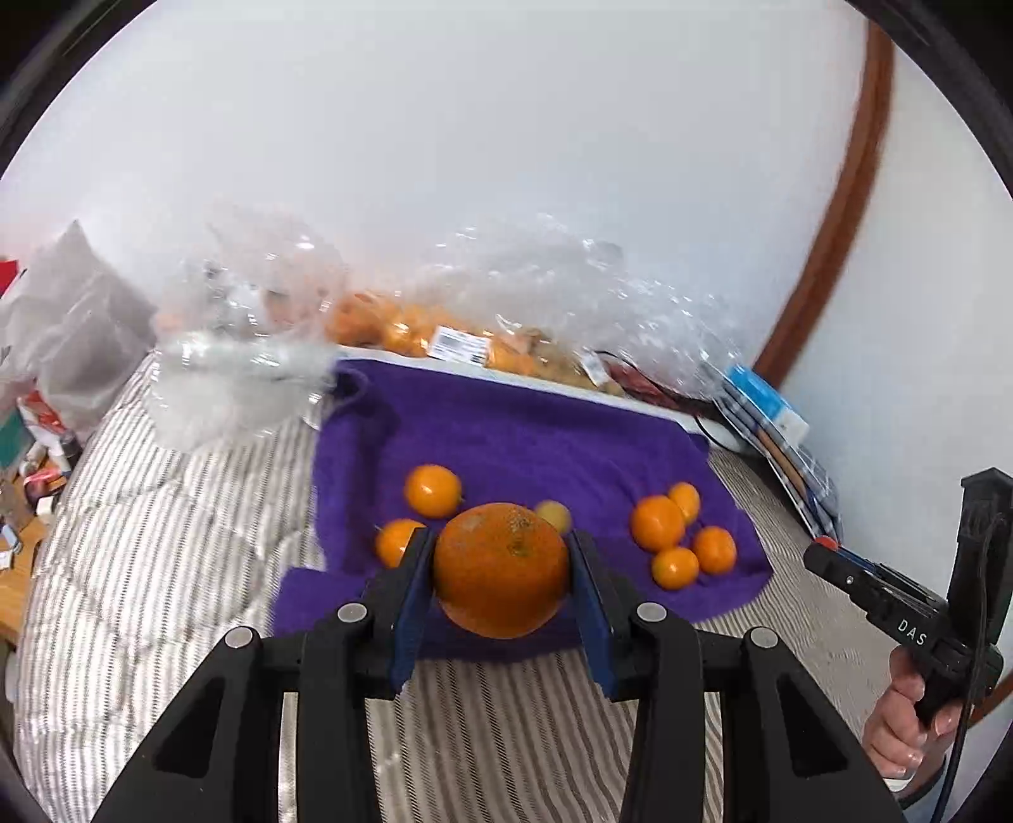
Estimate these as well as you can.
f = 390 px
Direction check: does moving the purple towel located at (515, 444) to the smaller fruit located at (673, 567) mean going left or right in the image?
Right
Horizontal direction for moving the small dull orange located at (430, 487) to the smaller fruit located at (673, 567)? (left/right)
Right
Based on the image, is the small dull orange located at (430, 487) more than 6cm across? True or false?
False
